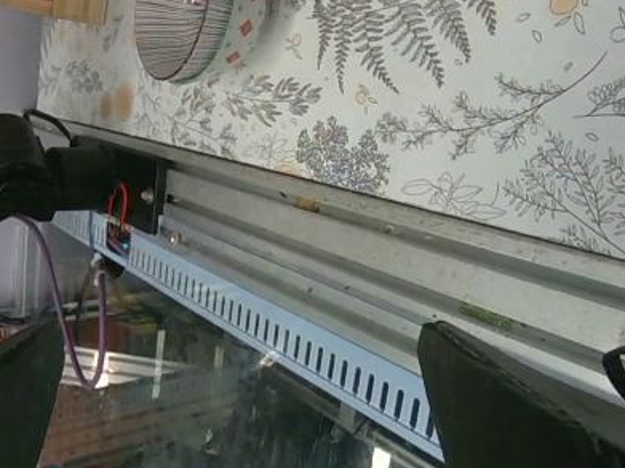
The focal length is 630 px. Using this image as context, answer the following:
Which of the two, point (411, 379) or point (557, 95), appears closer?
point (557, 95)

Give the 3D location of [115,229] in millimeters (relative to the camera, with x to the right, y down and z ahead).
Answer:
(-203, -5, 631)

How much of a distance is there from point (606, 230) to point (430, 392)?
18.0 cm

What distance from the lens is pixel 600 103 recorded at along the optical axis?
11.22 inches

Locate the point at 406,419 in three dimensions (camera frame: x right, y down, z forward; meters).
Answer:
(0.053, 0.106, 0.371)

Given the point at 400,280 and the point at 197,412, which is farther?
the point at 197,412

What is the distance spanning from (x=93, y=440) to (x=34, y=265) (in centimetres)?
28.2

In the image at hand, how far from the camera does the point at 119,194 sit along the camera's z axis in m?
0.60

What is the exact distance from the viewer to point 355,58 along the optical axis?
0.38 m

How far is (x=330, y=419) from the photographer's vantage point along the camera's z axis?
1.363 feet

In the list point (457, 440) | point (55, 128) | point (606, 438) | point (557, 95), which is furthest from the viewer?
point (55, 128)

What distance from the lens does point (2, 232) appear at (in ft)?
2.81

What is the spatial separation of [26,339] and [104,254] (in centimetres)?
56.3

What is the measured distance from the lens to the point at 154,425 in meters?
0.59

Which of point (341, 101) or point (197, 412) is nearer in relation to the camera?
point (341, 101)

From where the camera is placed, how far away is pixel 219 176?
495 millimetres

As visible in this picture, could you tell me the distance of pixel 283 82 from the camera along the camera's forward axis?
434 millimetres

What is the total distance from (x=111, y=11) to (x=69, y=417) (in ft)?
1.58

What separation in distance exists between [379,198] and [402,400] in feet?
0.39

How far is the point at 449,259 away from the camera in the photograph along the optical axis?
345 millimetres

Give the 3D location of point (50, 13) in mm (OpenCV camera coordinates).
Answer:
(-269, -227, 607)

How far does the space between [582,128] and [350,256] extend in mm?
156

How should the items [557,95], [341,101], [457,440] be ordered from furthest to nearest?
[341,101]
[557,95]
[457,440]
